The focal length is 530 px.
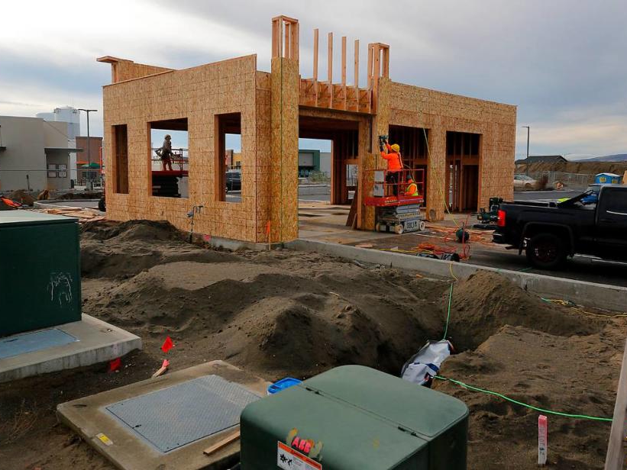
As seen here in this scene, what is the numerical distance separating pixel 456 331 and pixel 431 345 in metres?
0.84

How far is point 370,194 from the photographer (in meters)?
18.7

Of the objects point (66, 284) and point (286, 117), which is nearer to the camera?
point (66, 284)

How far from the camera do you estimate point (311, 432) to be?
2688mm

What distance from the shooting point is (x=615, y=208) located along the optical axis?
38.5ft

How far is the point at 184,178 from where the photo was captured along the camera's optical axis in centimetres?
1990

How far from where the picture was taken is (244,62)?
585 inches

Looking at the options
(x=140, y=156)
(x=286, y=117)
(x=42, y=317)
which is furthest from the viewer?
(x=140, y=156)

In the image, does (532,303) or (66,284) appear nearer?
(66,284)

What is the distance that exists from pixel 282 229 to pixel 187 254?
4.10 metres

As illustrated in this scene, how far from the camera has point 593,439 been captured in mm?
4613

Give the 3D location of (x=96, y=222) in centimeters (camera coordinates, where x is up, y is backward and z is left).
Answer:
(49, -2066, 844)

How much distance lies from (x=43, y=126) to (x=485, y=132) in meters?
38.5

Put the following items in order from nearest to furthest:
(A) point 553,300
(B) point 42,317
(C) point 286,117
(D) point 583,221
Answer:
(B) point 42,317
(A) point 553,300
(D) point 583,221
(C) point 286,117

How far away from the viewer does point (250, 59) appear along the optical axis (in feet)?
48.0

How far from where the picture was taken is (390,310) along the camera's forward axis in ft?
28.7

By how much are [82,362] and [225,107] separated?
37.4 feet

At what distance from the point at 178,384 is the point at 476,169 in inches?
995

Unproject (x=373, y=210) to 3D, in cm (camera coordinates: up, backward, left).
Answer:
(86, -1900, -214)

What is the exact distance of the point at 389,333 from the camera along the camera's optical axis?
26.8ft

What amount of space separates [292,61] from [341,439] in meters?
13.8

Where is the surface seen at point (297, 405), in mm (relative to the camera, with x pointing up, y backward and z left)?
(-947, -2962, 89)

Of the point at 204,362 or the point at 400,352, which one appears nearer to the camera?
the point at 204,362
